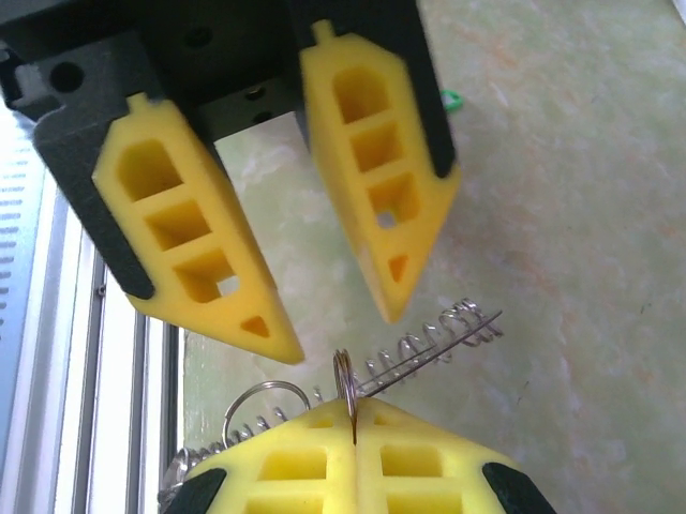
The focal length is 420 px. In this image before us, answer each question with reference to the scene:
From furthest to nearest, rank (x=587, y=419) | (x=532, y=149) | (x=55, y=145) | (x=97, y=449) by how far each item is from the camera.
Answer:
(x=532, y=149), (x=587, y=419), (x=97, y=449), (x=55, y=145)

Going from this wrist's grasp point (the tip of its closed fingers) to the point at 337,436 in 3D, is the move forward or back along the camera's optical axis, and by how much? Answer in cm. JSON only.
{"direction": "back", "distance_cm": 2.0}

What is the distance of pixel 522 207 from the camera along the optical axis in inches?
12.93

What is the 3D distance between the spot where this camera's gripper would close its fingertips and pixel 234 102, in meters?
0.093

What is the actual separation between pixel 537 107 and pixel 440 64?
3.70 inches

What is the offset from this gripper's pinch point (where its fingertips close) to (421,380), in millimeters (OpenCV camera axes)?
(49, 45, 185)

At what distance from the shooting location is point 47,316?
0.272 m

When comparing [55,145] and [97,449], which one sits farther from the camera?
[97,449]

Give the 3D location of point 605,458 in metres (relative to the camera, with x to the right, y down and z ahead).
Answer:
(0.169, 0.131, 0.269)

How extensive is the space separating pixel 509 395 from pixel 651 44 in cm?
37.4

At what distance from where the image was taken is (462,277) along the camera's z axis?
0.304 metres

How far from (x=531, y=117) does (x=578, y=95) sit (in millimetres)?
56

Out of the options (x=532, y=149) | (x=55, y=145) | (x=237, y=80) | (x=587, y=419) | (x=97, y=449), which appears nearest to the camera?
(x=55, y=145)

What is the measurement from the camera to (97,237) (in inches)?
3.21

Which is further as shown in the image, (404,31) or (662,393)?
(662,393)

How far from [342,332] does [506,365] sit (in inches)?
4.52

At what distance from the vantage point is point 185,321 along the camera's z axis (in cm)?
8.8

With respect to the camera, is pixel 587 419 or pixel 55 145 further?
pixel 587 419

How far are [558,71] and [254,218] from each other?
309 mm

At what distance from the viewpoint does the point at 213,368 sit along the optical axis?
0.269 m

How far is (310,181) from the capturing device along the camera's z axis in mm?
320

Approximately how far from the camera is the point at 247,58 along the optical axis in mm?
108

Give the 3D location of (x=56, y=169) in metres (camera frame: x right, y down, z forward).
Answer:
(-0.055, -0.017, 0.078)

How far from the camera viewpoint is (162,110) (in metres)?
0.080

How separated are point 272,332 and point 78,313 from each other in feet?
0.807

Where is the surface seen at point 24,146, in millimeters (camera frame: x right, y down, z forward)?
(-244, -85, 313)

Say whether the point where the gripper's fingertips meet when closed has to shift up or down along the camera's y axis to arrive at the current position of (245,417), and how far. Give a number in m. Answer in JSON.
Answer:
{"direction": "down", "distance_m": 0.064}
